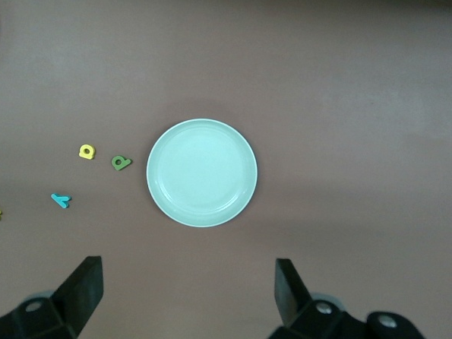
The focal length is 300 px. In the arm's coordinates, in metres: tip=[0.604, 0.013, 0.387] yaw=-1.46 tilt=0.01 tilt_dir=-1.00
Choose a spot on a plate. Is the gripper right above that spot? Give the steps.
Plate: pixel (201, 167)
Where the gripper would land: (201, 166)
Offset right in the image ≈ 0.002 m
Offset up in the image ≈ -0.002 m
Image right, in the arm's axes = (cos(yaw), sin(yaw)) = (cos(-1.46), sin(-1.46)) = (0.111, -0.994)
Image up, in the arm's axes = (-sin(yaw), cos(yaw)) = (0.994, 0.111)
Move = offset right × image right + offset up × image up = 0.002 × (0.111, -0.994) + (-0.002) × (0.994, 0.111) = (-0.002, -0.002) m
Goal = tip + move = (0.604, 0.013) + (-0.002, -0.002) = (0.602, 0.011) m
Length of the move = √((-0.002)² + (-0.002)²) = 0.003 m
Lined up (within 0.02 m)? 0.003 < 0.02, so yes
